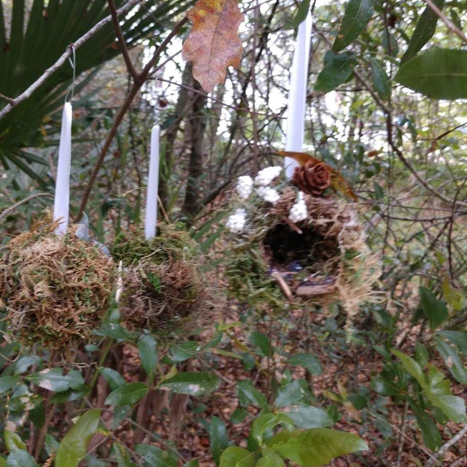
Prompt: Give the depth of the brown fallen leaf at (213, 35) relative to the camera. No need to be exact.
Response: Roughly 44 cm.

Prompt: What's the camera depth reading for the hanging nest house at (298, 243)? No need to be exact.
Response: It's about 52 cm away.

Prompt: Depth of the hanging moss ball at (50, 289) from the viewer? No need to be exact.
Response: Looks like 45 cm.

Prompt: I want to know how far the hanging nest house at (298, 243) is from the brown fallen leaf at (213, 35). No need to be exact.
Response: It's about 20 cm.

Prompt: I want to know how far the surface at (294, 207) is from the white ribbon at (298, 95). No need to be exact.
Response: Around 9 cm, point to point.

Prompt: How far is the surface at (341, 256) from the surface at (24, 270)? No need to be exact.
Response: It's about 25 cm.

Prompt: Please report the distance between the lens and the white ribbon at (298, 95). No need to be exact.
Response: I'd estimate 48 cm.

